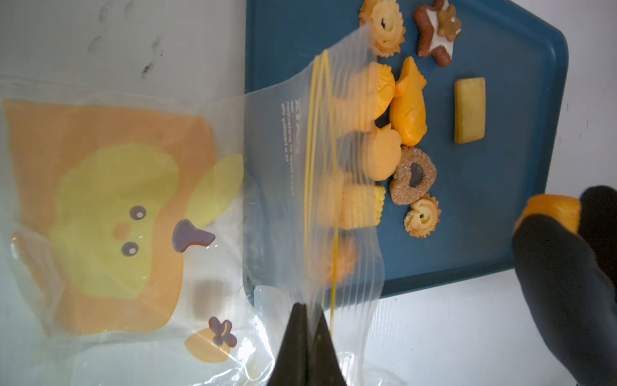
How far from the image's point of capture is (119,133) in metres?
0.121

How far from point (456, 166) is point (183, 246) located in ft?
0.837

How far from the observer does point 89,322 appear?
12.7cm

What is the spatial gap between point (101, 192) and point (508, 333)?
50.2cm

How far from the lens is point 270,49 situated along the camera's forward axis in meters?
0.143

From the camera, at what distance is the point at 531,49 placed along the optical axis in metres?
0.244

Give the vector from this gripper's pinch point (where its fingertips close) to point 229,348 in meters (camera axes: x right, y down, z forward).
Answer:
(-0.059, 0.060, 0.067)

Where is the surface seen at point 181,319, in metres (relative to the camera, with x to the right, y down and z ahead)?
(-0.086, 0.081, 0.147)

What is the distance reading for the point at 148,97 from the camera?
0.409ft

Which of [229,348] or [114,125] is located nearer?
[114,125]

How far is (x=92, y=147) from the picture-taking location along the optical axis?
0.385 ft

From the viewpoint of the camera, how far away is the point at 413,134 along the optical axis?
0.579ft

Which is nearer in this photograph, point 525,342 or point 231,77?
point 231,77

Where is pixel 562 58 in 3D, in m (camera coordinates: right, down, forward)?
(0.306, -0.150, 0.258)

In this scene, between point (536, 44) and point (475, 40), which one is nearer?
point (475, 40)

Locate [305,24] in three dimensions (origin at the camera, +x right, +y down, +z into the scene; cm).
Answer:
(-0.1, -10.9, 14.9)

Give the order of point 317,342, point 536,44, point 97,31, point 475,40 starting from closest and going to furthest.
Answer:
point 317,342
point 97,31
point 475,40
point 536,44

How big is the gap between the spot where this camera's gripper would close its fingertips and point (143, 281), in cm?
10.9

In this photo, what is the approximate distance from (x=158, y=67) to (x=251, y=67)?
53mm

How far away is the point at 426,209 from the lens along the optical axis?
207 millimetres

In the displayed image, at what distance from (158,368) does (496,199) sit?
1.173 feet

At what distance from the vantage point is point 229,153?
0.473ft

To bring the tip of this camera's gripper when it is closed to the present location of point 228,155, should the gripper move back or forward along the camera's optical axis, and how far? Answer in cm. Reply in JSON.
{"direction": "forward", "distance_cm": 4.9}

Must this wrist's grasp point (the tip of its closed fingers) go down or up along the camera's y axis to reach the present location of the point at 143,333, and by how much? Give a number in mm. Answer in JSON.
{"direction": "down", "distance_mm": 36}

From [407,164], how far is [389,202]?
0.035 meters

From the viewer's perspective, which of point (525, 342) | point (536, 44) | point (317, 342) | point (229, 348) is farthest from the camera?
point (525, 342)

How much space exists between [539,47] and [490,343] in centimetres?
36.1
